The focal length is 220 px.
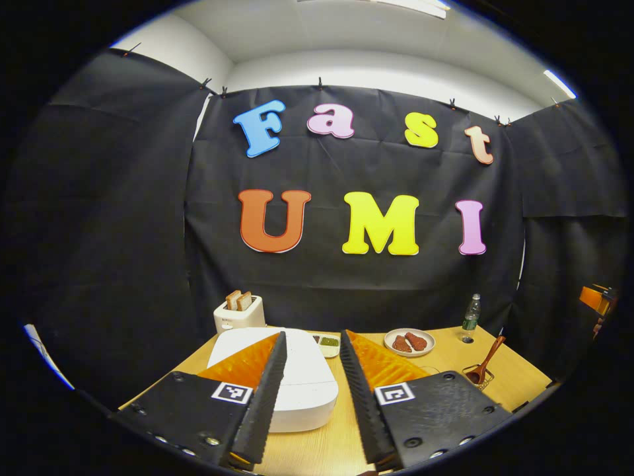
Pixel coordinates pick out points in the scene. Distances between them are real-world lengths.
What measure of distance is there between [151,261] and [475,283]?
1.419 metres

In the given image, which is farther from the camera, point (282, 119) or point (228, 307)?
point (282, 119)

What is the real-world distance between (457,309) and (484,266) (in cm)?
26.6

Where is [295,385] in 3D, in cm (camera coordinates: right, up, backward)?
(-3.8, -28.1, -27.2)

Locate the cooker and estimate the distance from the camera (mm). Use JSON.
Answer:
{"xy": [303, 383], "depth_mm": 278}

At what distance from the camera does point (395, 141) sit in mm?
815

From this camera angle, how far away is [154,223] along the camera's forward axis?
64.5 centimetres

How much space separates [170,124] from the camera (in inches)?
24.19

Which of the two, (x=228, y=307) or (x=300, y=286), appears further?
(x=300, y=286)

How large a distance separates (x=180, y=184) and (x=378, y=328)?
44.38 inches

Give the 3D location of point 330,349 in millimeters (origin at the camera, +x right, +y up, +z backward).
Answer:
(42, -415, -603)

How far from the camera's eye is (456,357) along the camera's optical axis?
0.482 m

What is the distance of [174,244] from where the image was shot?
2.418 ft

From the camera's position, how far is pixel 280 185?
0.858 meters

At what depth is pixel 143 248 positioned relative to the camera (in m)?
0.598

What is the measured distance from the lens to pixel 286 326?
828 mm

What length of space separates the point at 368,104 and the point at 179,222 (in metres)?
1.074

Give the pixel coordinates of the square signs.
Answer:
(232, 392)
